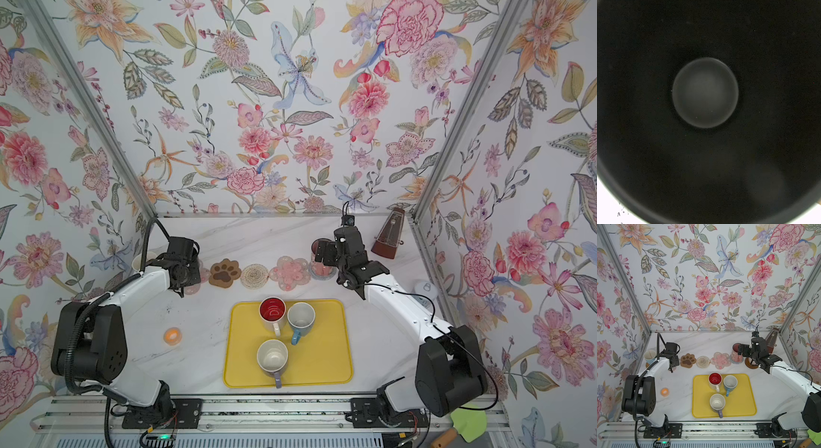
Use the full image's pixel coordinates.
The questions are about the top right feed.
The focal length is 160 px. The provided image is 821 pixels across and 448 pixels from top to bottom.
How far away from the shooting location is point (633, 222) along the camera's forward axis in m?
0.170

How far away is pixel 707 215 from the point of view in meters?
0.060

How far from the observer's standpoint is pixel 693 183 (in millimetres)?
74

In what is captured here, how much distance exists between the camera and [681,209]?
0.059 metres

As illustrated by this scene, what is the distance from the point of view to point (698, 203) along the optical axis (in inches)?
2.54

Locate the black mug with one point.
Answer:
(705,92)
